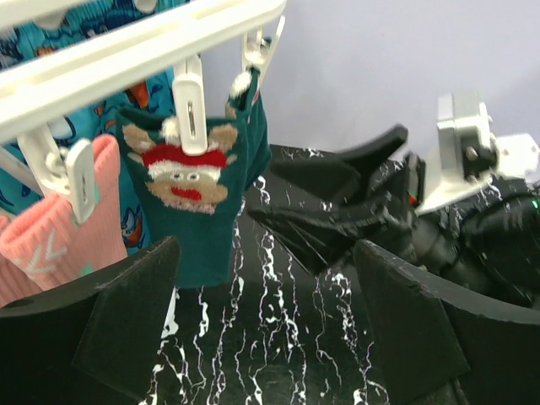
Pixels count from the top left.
Moving the gripper left: does that take it toward the white clip? Format: JSON
Answer:
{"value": true}
Given a maximum fingertip travel of 20 cm, is the pink sock within reach of the gripper? Format: JSON
Answer:
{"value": true}
In this photo, which way must the white clip travel vertically to reach the pink sock: up or down? Format: JSON
Answer:
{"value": "down"}
